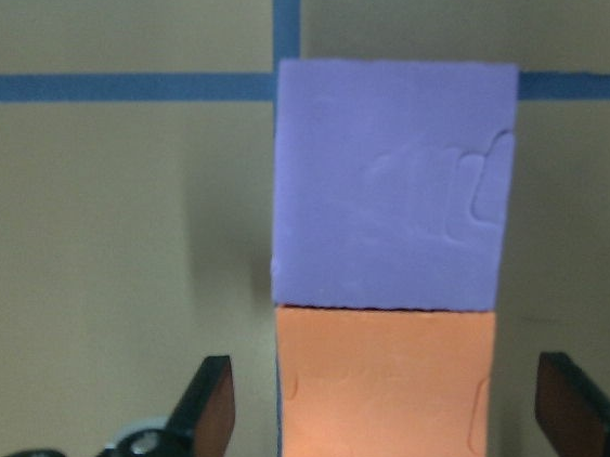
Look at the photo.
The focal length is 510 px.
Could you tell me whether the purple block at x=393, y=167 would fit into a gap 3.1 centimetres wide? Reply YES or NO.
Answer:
NO
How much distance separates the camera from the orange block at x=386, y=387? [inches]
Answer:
5.1
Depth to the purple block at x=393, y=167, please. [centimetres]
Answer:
12.2
